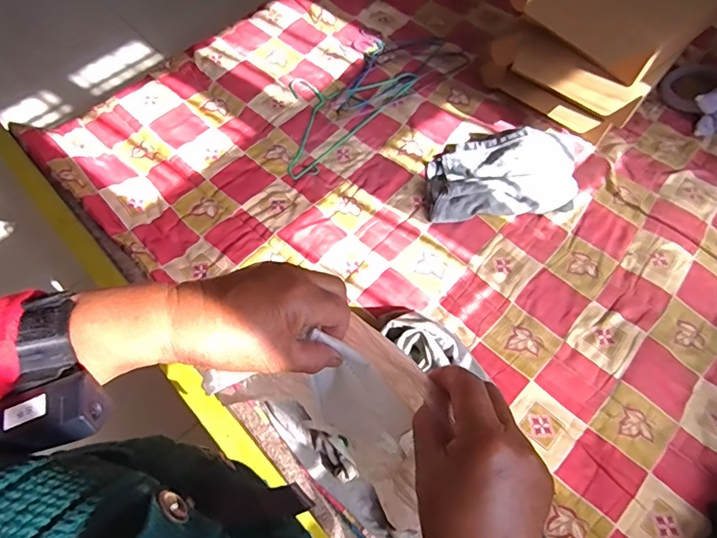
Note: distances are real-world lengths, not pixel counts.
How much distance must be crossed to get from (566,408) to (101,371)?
714 millimetres

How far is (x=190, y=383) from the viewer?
68.0 centimetres

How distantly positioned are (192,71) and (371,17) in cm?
46.6

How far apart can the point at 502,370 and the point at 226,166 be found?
66.2 cm

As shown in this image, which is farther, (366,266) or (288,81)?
(288,81)

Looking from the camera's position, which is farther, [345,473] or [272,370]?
[345,473]

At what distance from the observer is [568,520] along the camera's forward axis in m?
0.700

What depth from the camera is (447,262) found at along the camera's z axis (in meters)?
0.884

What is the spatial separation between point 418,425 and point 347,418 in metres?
0.064

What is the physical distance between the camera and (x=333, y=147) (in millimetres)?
1013

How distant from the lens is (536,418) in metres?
0.765

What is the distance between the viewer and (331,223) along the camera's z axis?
2.999 ft

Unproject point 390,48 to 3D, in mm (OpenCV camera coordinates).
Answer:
(74, -527, 1144)

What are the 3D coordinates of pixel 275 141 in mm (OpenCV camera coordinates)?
(-179, -273, 1010)

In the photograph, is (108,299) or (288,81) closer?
(108,299)

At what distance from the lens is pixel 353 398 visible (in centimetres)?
34.8

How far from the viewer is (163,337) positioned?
28.4 centimetres

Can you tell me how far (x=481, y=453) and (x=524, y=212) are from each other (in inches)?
28.59

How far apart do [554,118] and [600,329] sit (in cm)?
43.8

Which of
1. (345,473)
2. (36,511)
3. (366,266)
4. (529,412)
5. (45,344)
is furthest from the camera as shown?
(366,266)

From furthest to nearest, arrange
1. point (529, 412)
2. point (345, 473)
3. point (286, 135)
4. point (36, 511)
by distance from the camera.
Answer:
point (286, 135) → point (529, 412) → point (345, 473) → point (36, 511)

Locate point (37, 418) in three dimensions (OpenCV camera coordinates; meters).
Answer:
(-0.178, 0.083, 0.256)

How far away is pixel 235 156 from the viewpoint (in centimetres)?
98.9
